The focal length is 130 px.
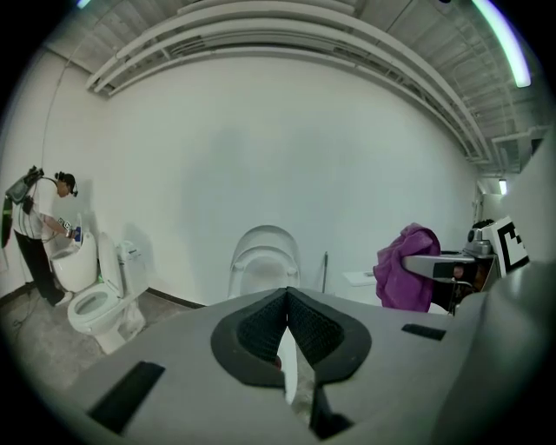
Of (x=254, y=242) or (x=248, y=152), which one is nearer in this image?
(x=254, y=242)

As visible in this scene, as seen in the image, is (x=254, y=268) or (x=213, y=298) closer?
(x=254, y=268)

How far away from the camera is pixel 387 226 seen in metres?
1.03

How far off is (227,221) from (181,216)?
42.1 cm

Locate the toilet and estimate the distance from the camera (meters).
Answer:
(265,260), 0.685 meters

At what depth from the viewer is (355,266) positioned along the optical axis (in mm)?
1059

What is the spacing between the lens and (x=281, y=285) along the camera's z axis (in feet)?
2.28

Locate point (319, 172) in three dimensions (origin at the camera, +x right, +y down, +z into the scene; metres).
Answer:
(0.264, -0.373, 0.938)

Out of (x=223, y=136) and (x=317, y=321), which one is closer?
(x=317, y=321)

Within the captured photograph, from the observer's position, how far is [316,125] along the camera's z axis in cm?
88.2

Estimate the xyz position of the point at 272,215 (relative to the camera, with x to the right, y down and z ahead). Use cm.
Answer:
(-8.6, -4.5, 96.5)

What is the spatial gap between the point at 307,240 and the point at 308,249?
71 millimetres

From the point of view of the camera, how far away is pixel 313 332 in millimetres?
71

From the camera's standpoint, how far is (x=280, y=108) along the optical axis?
2.777 feet

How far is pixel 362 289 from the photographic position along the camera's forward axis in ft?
2.32

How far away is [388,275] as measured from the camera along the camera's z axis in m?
0.16

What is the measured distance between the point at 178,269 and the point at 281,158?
1316mm

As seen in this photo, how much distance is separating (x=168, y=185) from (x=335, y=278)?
1647 millimetres
